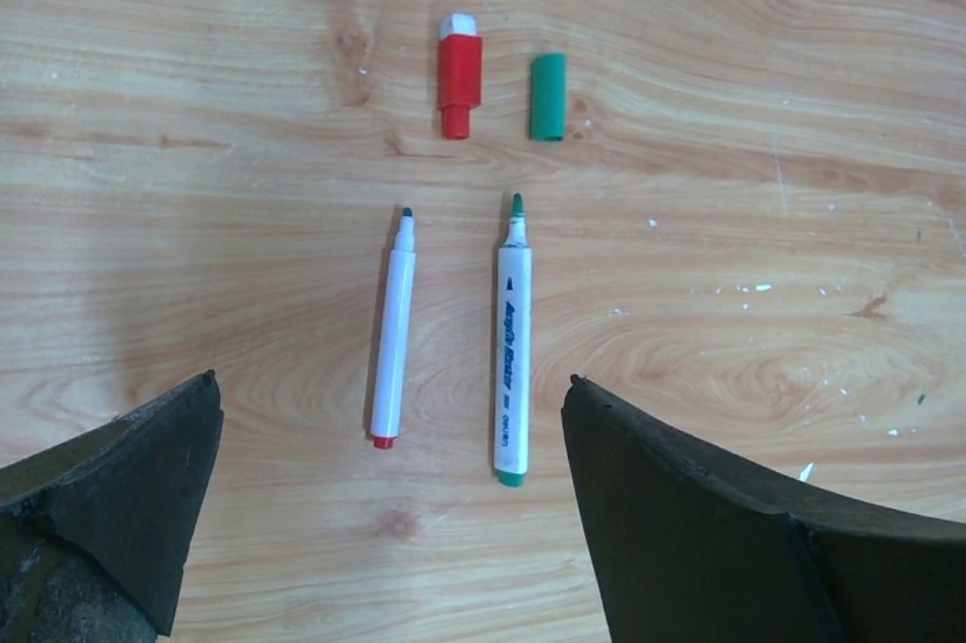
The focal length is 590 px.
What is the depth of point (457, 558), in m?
0.237
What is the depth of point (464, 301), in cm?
22.5
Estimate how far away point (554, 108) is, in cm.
21.8
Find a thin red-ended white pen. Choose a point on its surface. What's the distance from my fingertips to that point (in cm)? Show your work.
Where the fingertips would meet: at (392, 389), depth ≈ 14.9 cm
Thin red-ended white pen: at (393, 330), depth ≈ 21.2 cm
Ahead = object depth − fingertip depth = 21.2 − 14.9 = 6.3 cm
Right of the fingertips ≈ 0.0 cm
Down from the fingertips ≈ -1.4 cm
Straight-line distance = √(ahead² + right² + down²) = √(6.3² + 0.0² + (-1.4)²) = 6.5 cm
